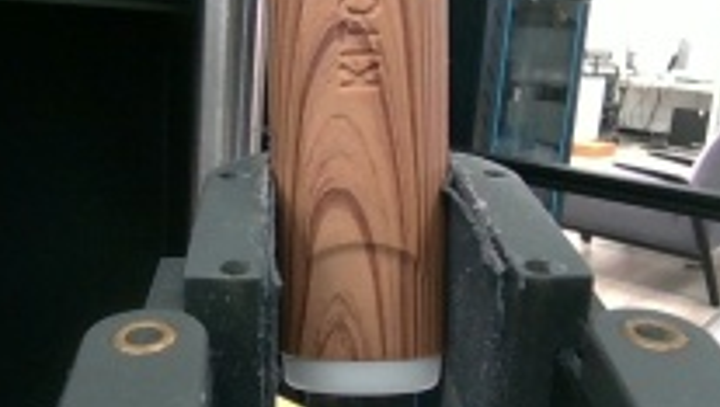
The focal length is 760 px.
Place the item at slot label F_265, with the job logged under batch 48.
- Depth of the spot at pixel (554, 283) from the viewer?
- 7.7 cm
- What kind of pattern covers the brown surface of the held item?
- It has a wood-grain pattern with dark, arching lines.
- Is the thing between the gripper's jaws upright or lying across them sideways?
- It is upright, running lengthwise between the two jaws.
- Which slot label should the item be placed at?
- It should be placed at slot label F_265.
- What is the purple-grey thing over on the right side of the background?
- It looks like a chair or sofa with purple-grey upholstery.
